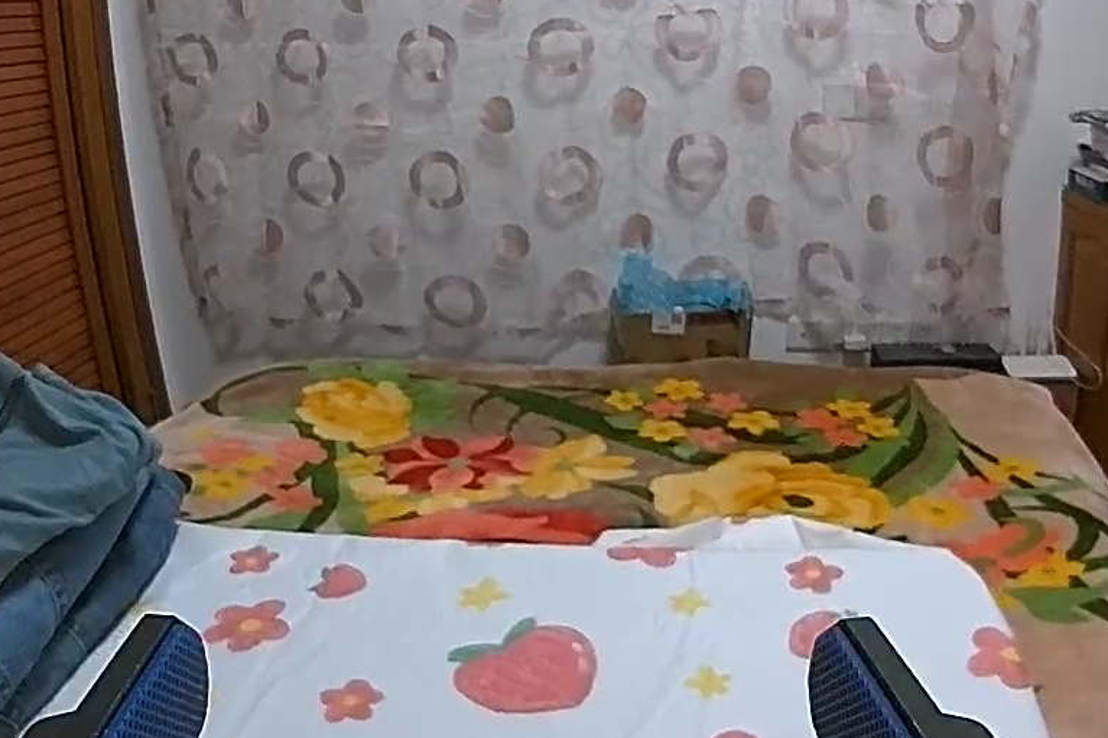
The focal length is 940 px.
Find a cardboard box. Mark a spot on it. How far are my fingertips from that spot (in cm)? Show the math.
Where the fingertips would meet: at (505, 672), depth ≈ 12.9 cm
Cardboard box: at (639, 335), depth ≈ 218.5 cm
Forward = object depth - fingertip depth = 218.5 - 12.9 = 205.6 cm
Right of the fingertips ≈ 32.9 cm
Down from the fingertips ≈ -21.7 cm
Distance = sqrt(forward^2 + right^2 + down^2) = sqrt(205.6^2 + 32.9^2 + (-21.7)^2) = 209.3 cm
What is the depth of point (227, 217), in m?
2.45
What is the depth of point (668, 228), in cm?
228.7
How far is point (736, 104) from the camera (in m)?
2.15
